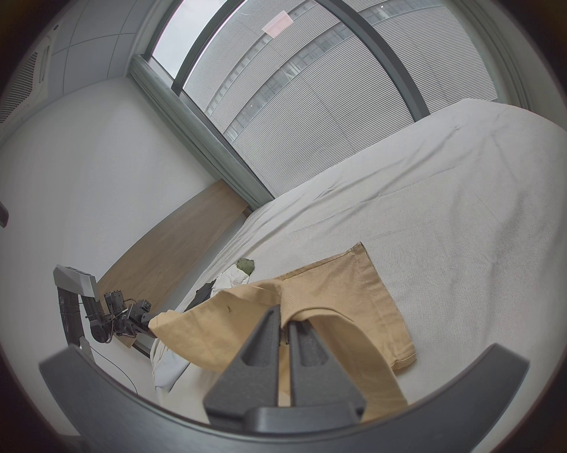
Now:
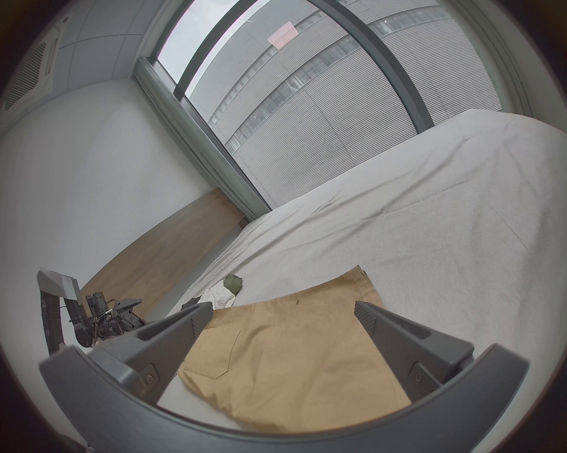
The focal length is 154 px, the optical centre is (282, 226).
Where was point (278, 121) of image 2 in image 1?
[278, 112]
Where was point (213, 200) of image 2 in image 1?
[217, 191]
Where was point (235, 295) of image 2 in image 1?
[248, 274]
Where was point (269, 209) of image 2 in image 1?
[272, 197]
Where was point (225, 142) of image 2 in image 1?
[222, 132]
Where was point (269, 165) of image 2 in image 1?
[270, 154]
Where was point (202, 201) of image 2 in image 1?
[206, 193]
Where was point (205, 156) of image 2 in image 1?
[207, 148]
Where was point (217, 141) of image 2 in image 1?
[217, 133]
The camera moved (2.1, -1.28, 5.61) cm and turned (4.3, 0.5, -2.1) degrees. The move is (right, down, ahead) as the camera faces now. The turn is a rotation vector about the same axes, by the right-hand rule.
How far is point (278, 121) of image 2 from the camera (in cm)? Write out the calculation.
Match in image 1: (278, 112)
Lens distortion: too large to triangulate
Depth by eye: about 101.4 cm
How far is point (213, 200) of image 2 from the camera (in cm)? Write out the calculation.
Match in image 1: (217, 191)
Lens distortion: small
Corrected for the turn = (217, 191) rotated by (-4.3, -0.5, 2.1) degrees = (217, 201)
Parallax in x = 217 - 213 = 4 px, too small to triangulate
Depth by eye: about 129.9 cm
